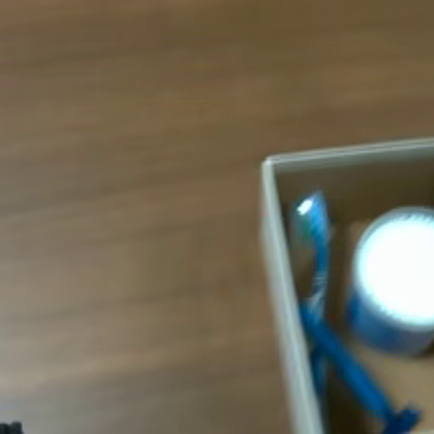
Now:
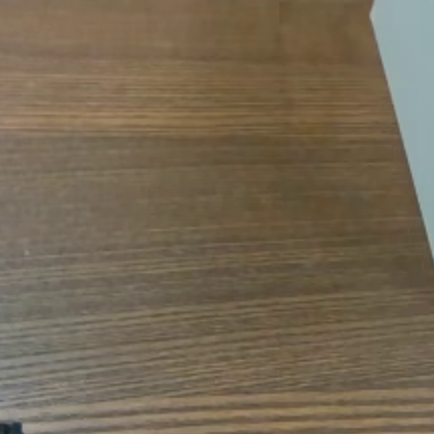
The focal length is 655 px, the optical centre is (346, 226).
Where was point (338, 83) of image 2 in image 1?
[239, 305]
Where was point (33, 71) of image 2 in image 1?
[38, 330]
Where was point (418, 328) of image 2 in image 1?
out of view
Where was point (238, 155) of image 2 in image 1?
[173, 381]
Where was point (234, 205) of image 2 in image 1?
[172, 422]
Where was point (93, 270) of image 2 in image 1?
out of view
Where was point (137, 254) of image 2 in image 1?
out of view
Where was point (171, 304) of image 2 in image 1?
out of view
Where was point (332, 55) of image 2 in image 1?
[235, 279]
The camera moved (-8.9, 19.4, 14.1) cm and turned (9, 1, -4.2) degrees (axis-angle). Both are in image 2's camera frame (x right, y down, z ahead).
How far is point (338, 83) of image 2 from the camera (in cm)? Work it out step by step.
Same point in image 1: (239, 305)
Lens distortion: small
Corrected for the turn = (239, 305) rotated by (-9, -1, 4.2) degrees = (214, 404)
Shift in y = 404 - 83 = 321 px
Pixels from centre = 404 - 226 = 178 px
Depth = (focal length * move down - pixels from centre * move ahead) / shift = (655 * 19.4 - 178 * 14.1) / 321 = (12707 - 2509.8) / 321 = 10197.2 / 321 = 31.8 cm
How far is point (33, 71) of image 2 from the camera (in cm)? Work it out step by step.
Same point in image 1: (38, 330)
Lens distortion: small
Corrected for the turn = (38, 330) rotated by (-9, -1, 4.2) degrees = (2, 416)
Shift in y = 416 - 71 = 345 px
Pixels from centre = 416 - 226 = 190 px
Depth = (focal length * move down - pixels from centre * move ahead) / shift = (655 * 19.4 - 190 * 14.1) / 345 = (12707 - 2679) / 345 = 10028 / 345 = 29.1 cm
